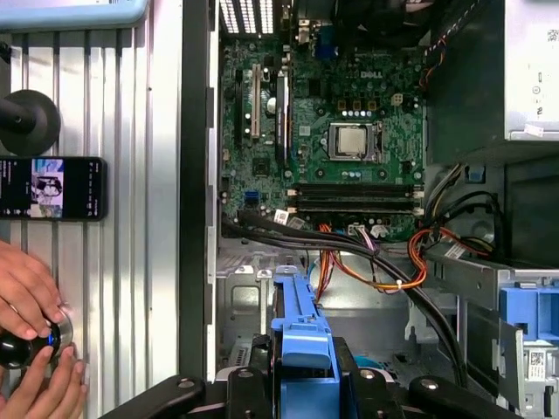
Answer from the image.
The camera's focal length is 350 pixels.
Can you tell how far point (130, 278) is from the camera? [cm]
about 43.6 centimetres
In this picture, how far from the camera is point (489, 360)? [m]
about 0.284 metres
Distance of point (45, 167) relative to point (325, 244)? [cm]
about 35.3 centimetres
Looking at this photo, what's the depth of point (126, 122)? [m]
about 0.435 metres
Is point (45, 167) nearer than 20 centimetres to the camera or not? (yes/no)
no
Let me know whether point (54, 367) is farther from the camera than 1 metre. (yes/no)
no
